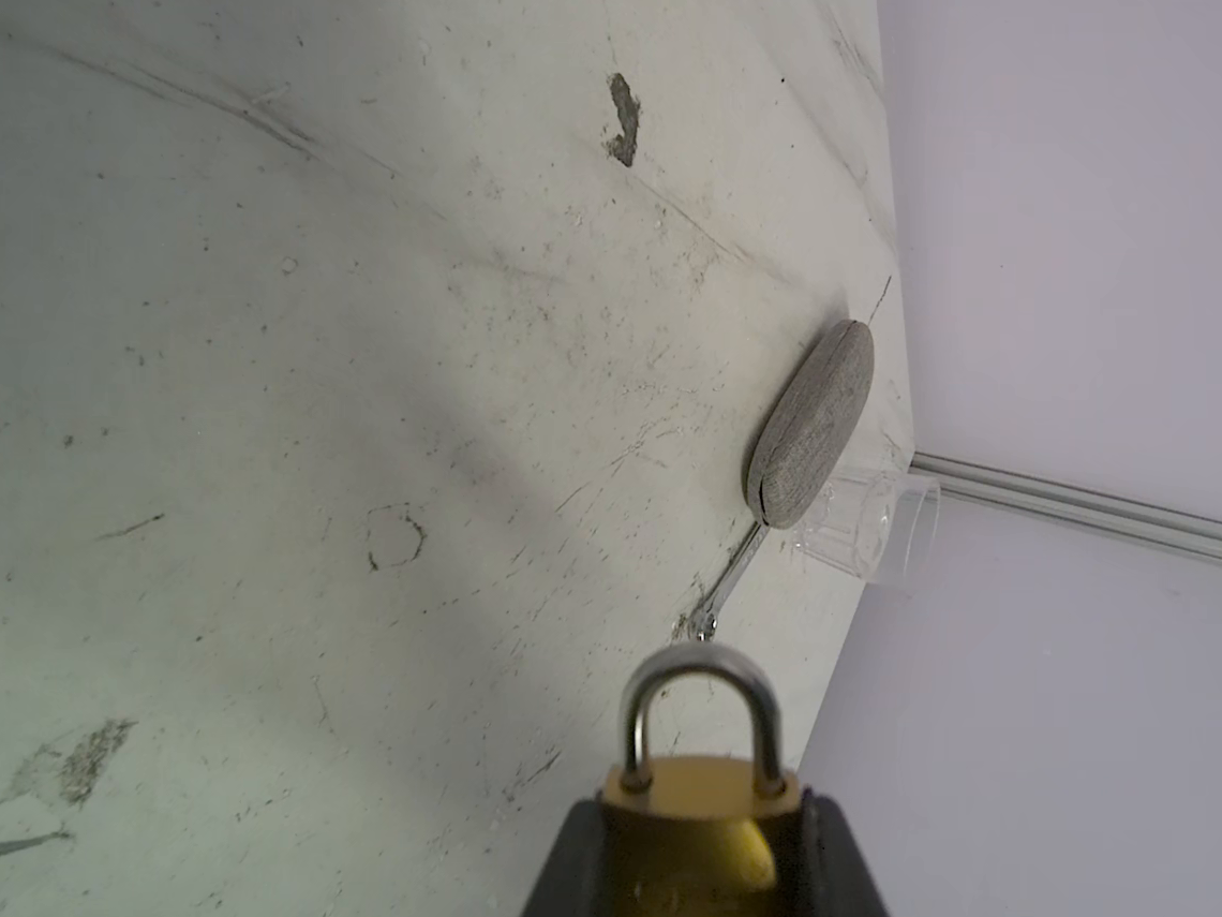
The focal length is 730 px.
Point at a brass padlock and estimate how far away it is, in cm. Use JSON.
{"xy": [700, 816], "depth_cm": 8.6}
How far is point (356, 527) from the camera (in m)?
0.216
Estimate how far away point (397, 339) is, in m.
0.216
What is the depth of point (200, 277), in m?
0.168
